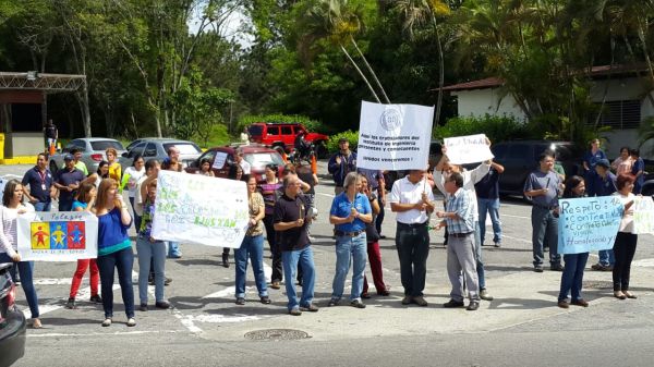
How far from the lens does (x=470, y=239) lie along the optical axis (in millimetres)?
10156

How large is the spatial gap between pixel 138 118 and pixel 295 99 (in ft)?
51.5

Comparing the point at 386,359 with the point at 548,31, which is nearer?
the point at 386,359

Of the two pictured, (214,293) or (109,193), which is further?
(214,293)

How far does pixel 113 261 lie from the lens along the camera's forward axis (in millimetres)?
9320

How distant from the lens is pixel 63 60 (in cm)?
5422

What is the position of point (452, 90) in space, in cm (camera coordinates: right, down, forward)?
(549, -404, 3609)

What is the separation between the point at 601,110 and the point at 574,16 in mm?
3928

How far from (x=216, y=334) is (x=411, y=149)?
3407 millimetres

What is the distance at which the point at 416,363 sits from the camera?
7.71 m

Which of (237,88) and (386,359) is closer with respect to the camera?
(386,359)

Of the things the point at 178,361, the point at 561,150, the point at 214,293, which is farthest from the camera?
the point at 561,150

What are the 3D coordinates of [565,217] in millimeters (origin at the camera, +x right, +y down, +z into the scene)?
(2961, 420, 10281)

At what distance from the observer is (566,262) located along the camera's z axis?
10.3 metres

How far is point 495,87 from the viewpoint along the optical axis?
32.8 metres

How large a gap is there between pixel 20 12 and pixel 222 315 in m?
42.7

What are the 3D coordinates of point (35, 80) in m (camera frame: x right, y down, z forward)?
(-14.66, -5.21, 41.59)

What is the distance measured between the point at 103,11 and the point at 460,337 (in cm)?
4220

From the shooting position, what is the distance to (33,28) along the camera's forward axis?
48.2m

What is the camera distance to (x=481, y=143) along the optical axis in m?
11.1

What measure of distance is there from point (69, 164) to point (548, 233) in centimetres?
856

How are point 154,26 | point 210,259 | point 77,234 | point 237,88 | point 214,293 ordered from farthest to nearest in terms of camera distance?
point 237,88
point 154,26
point 210,259
point 214,293
point 77,234

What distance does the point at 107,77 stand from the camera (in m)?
53.9
